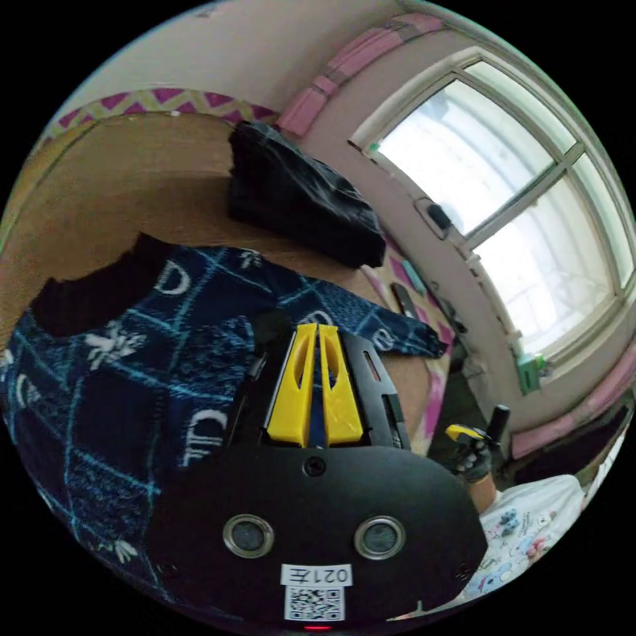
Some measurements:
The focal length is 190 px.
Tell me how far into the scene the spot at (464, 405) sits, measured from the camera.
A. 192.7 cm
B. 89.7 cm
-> B. 89.7 cm
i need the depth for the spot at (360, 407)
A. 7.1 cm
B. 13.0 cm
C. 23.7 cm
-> A. 7.1 cm
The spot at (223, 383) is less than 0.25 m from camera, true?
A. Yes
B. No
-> A. Yes
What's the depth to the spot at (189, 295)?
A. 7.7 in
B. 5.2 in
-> A. 7.7 in
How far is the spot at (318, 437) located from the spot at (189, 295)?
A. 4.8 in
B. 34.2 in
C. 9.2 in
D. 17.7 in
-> C. 9.2 in
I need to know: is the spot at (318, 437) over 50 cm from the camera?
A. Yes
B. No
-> B. No
